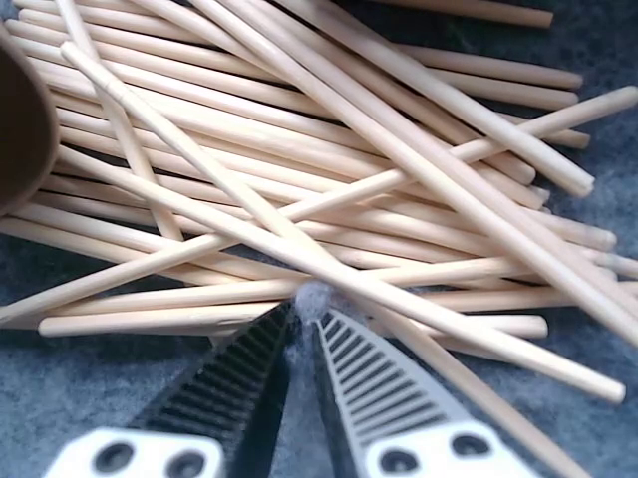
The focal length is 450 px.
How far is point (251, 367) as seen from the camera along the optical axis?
93 mm

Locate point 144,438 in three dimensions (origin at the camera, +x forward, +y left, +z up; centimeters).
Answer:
(7.0, 2.7, -3.1)

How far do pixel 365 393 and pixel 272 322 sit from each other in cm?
3.5

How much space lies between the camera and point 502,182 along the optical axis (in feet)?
0.41

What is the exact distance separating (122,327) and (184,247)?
30 mm

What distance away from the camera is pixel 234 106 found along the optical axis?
0.14m

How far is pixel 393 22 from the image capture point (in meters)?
0.14

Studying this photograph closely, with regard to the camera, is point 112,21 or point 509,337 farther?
point 112,21

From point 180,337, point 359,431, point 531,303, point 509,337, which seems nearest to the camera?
point 359,431

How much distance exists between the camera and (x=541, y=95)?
0.13 meters

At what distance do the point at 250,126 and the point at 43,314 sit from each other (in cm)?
8.6

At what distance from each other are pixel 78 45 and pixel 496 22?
130 millimetres

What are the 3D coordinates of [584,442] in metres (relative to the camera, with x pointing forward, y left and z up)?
(0.123, -0.073, -0.056)

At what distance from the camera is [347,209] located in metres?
0.13

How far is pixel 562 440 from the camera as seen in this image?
0.406 feet

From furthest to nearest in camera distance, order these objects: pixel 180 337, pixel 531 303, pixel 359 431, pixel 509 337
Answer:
pixel 180 337 → pixel 531 303 → pixel 509 337 → pixel 359 431

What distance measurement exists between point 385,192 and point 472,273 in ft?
0.10

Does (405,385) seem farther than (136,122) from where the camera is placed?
No

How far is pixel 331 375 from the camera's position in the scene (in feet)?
0.30

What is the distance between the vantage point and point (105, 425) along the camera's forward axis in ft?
0.47

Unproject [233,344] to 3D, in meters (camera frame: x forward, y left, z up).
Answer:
(0.101, 0.019, -0.024)

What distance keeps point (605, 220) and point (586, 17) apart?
6.2 cm

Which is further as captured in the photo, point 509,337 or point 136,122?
point 136,122
